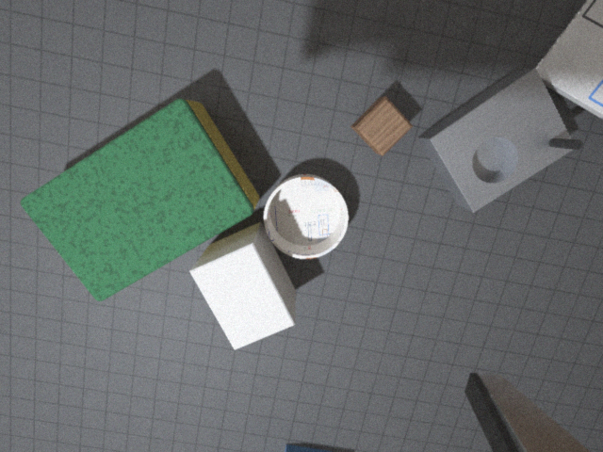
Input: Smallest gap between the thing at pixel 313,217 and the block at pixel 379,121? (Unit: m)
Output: 0.03
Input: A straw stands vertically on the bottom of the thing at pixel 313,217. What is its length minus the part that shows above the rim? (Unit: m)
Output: 0.02
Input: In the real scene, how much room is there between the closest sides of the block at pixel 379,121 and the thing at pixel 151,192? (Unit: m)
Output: 0.07
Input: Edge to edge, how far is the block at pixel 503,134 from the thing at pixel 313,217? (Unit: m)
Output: 0.06
